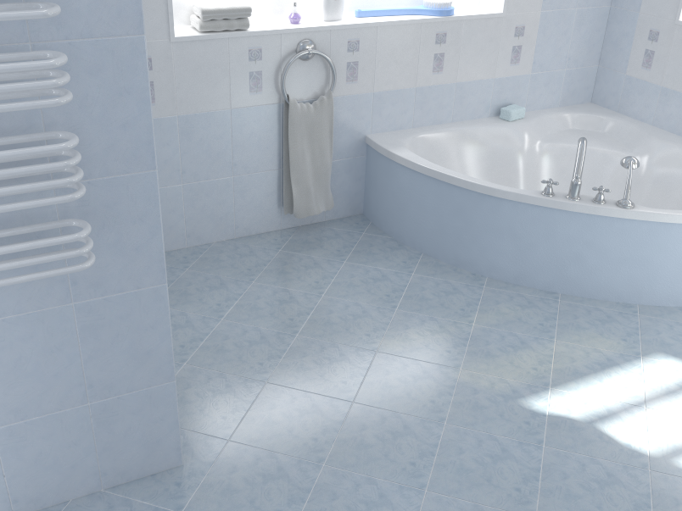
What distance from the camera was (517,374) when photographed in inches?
113

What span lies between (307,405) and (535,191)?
1.41 metres

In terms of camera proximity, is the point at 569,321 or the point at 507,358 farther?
the point at 569,321

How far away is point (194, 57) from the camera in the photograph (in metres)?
3.29

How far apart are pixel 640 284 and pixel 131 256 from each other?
2.30 metres

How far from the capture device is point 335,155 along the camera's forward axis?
385cm

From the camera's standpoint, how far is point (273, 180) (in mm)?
3743

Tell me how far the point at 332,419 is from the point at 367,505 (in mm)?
406

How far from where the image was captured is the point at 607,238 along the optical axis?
128 inches

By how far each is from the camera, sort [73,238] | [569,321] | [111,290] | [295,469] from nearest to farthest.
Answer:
[73,238] < [111,290] < [295,469] < [569,321]

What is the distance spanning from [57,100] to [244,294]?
1.80 m

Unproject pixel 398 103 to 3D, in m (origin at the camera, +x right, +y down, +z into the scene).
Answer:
(0.29, -0.78, 3.90)

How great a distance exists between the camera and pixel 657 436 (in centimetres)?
258

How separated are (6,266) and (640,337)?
2.48m

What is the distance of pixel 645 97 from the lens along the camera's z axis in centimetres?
420

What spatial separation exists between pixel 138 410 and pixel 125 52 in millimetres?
1037

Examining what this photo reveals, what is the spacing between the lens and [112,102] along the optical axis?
5.82ft

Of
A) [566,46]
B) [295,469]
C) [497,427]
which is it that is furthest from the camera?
[566,46]

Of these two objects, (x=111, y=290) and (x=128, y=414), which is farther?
(x=128, y=414)

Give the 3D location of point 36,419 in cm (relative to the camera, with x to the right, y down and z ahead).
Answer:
(-84, 45, 204)

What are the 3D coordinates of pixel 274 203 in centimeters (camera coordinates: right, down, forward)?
(-34, -26, 381)

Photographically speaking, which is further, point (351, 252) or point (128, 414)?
point (351, 252)

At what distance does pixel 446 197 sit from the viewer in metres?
3.51
